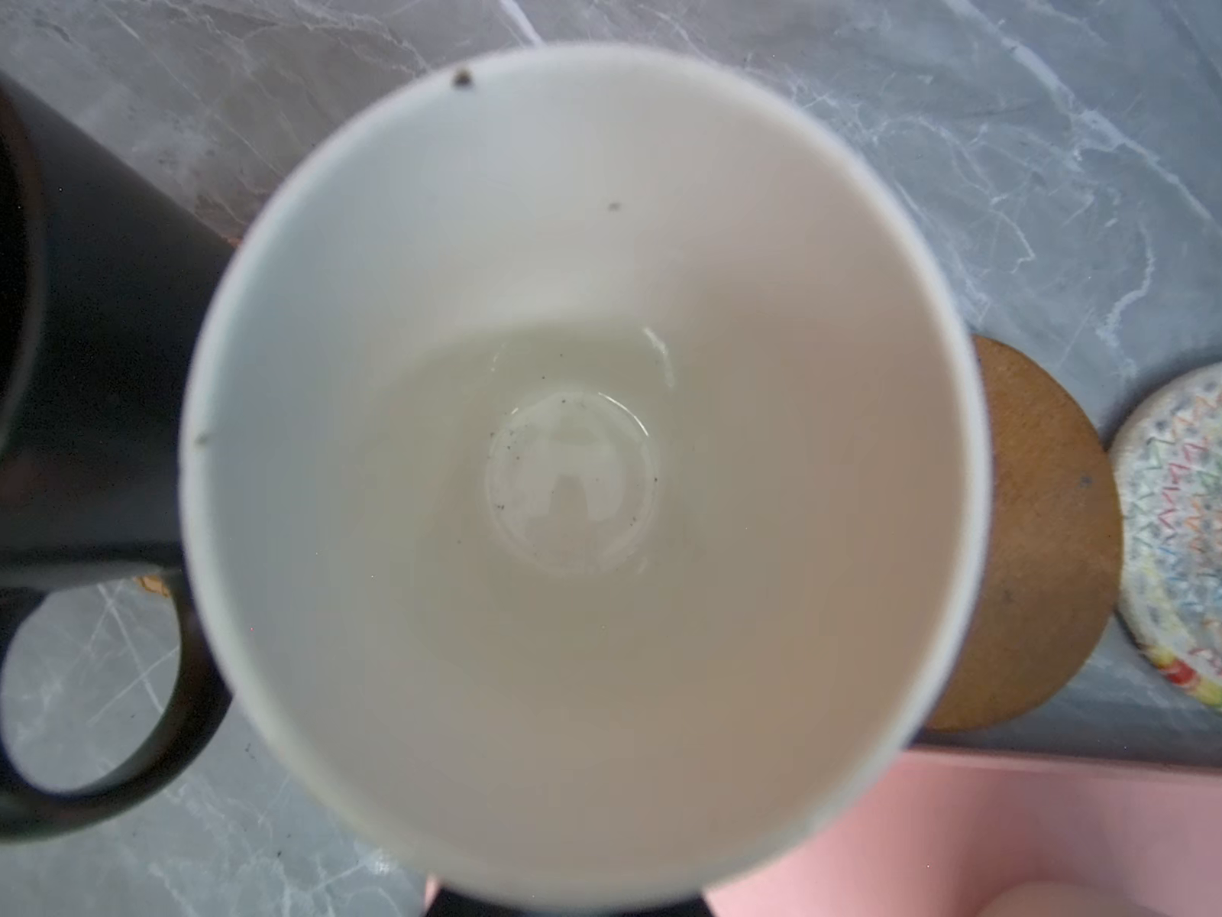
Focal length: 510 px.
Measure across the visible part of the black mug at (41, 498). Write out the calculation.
True span ≈ 10.7 cm
Edges: (41, 103), (41, 835)
Span in pixels = 835 - 103 = 732 px
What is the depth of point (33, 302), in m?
0.062
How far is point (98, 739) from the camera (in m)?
0.157
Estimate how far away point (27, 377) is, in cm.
6.2
